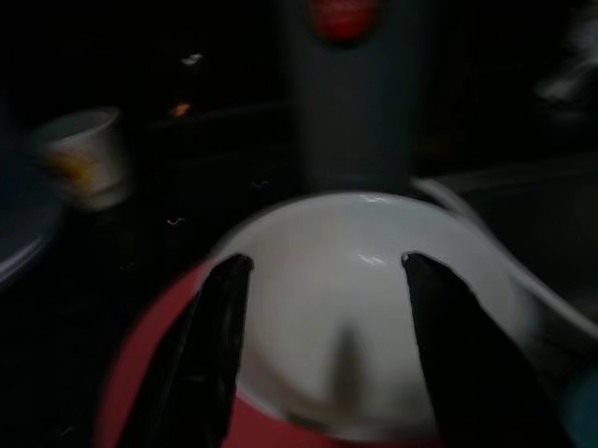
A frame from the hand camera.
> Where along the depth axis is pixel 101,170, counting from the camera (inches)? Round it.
About 15 in.
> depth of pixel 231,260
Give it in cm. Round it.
About 10 cm.
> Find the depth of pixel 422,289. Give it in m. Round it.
About 0.10 m.
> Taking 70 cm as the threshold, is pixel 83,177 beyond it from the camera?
No.
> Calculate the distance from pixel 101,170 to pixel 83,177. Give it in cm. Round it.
About 2 cm.
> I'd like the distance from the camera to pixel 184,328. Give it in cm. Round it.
About 8 cm.
